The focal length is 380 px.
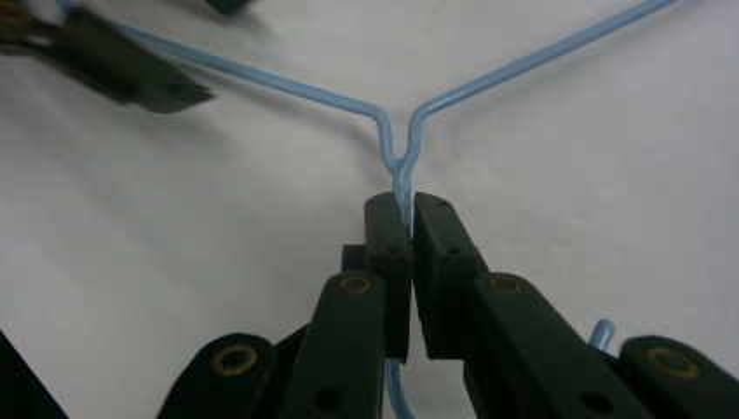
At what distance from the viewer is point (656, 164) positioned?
131 mm

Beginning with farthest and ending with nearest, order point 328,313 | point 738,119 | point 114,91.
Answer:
point 738,119
point 114,91
point 328,313

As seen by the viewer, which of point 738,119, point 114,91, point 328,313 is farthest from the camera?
point 738,119

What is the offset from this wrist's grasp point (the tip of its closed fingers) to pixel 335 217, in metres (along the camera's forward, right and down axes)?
(0.026, -0.021, -0.004)

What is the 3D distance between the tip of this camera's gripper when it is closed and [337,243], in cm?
3.3

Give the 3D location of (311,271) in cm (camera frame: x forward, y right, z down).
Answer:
(13.7, -2.1, 2.3)

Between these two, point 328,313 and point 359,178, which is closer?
point 328,313

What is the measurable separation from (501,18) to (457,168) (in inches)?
2.29

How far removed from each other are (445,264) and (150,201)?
0.397 feet

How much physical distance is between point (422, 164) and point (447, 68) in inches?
1.45

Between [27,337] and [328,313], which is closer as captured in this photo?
[328,313]

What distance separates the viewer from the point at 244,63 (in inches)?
5.71

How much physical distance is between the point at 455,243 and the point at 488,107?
3.03 inches

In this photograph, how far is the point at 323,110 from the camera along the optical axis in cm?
14.1

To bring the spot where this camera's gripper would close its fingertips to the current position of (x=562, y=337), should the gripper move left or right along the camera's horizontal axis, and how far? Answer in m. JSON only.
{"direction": "right", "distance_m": 0.020}

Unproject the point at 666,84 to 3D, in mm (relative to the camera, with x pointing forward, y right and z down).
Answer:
(133, 105, -44)

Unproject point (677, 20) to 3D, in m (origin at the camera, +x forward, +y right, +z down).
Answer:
(0.134, 0.110, -0.067)

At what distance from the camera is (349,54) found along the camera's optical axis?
14.2 centimetres

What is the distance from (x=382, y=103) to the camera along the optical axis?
14.0 cm

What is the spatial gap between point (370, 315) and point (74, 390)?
0.144 m

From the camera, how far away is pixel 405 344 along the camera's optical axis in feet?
0.253

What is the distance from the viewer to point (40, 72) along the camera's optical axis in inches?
5.96

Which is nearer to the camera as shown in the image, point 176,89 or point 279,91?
point 176,89

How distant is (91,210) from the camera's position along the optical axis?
0.478 ft

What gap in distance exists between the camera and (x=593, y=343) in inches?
5.05

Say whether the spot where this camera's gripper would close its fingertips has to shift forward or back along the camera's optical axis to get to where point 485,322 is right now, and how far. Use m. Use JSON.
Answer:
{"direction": "back", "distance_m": 0.047}

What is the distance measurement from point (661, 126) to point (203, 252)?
17.1 centimetres
